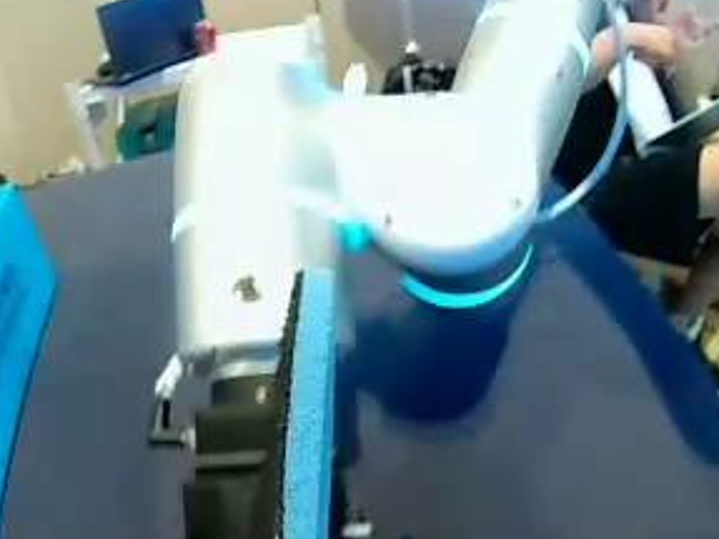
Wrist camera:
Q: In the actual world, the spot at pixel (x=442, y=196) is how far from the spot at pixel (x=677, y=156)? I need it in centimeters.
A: 93.9
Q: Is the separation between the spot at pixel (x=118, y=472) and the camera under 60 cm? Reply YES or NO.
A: YES
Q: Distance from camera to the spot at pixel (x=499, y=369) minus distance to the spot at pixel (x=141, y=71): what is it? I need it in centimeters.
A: -96.8
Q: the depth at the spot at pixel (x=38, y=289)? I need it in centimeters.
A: 50.0
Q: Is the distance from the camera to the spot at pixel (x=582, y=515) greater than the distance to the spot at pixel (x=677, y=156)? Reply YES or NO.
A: NO
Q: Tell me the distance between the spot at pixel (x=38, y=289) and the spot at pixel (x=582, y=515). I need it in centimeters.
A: 55.9
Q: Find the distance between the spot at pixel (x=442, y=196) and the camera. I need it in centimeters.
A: 26.6
